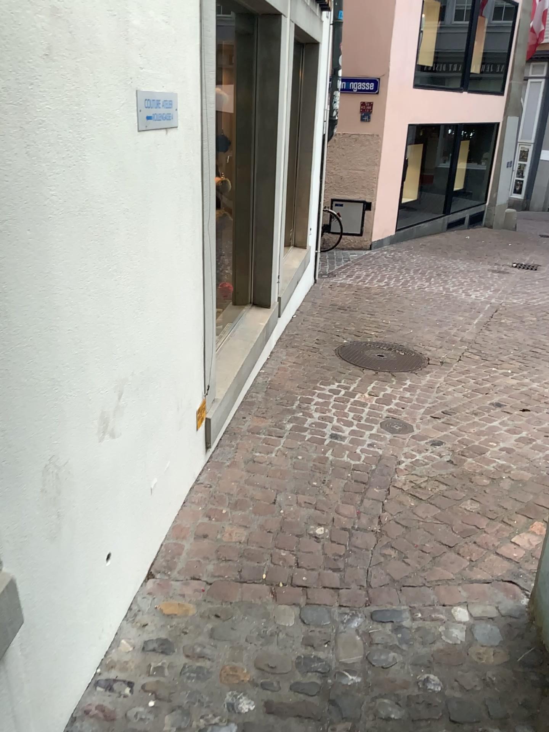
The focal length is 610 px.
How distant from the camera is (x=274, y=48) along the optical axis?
3.89 meters

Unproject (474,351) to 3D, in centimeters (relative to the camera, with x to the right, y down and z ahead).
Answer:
(165, -5, 497)

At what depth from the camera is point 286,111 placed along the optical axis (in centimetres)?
405

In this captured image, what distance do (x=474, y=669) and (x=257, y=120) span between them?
11.4 ft

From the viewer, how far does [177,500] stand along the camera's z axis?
2.60 metres

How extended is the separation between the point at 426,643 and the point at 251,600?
61cm

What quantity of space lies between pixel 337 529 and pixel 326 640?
0.63m

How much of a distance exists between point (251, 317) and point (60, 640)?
2.95 meters

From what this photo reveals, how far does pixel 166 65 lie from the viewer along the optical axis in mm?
1955

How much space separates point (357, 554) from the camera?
244 centimetres

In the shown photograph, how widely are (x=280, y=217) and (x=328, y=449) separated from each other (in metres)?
1.89

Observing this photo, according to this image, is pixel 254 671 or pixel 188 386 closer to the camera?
pixel 254 671

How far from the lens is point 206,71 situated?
2.27m

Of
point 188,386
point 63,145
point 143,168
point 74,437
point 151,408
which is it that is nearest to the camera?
point 63,145

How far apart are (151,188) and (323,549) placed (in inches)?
60.4

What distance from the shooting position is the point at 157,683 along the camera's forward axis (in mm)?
1776

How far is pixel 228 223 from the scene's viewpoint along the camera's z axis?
4406 millimetres

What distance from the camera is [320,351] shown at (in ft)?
15.7

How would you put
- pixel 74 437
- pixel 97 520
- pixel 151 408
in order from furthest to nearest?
pixel 151 408
pixel 97 520
pixel 74 437

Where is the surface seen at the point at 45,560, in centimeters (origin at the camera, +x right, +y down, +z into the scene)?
(-52, 46, 139)

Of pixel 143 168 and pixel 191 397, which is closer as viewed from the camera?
pixel 143 168

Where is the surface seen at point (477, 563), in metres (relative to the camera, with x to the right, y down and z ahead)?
(0.80, 0.80, 2.38)

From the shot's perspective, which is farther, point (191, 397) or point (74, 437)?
point (191, 397)
